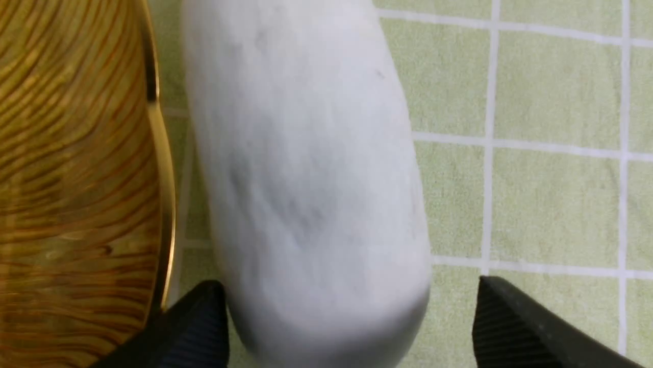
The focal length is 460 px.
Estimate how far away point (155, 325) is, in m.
0.091
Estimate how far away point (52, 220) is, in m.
0.133
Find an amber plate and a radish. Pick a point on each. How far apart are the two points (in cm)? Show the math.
Amber plate: pixel (87, 182), depth ~ 13.4 cm
Radish: pixel (309, 167), depth ~ 9.4 cm
Gap in the image plane ~ 6.6 cm
Depth gap = 13.4 - 9.4 = 4.0 cm
Straight-line distance = sqrt(gap in the image plane**2 + depth gap**2) = sqrt(6.6**2 + 4.0**2) = 7.7 cm
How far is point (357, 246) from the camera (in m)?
0.096
